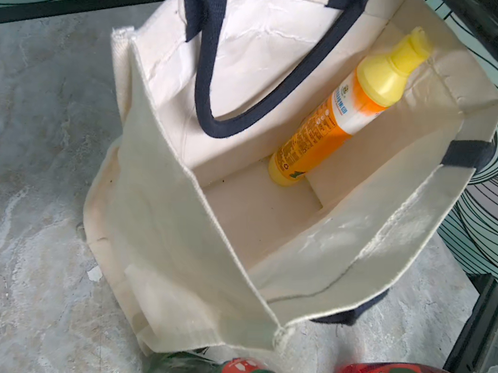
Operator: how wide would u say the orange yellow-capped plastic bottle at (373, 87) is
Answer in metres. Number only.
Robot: 0.050
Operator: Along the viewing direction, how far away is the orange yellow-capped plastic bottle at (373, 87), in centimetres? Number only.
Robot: 32.5
